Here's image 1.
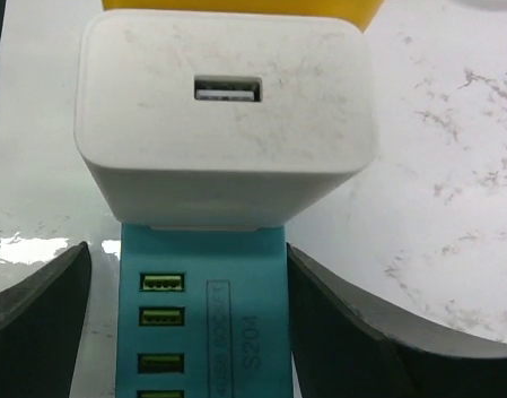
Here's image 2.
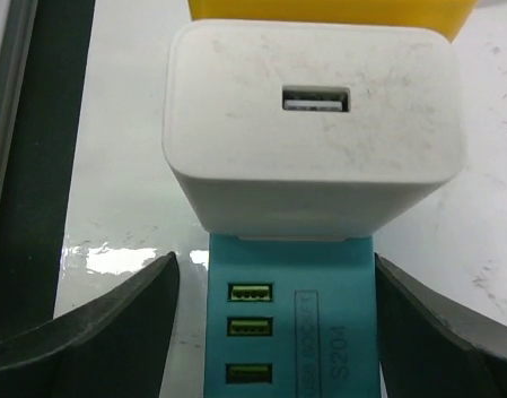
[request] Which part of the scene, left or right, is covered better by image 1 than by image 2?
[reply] right
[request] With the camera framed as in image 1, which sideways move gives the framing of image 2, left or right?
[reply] left
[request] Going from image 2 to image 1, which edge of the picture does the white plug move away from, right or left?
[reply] right
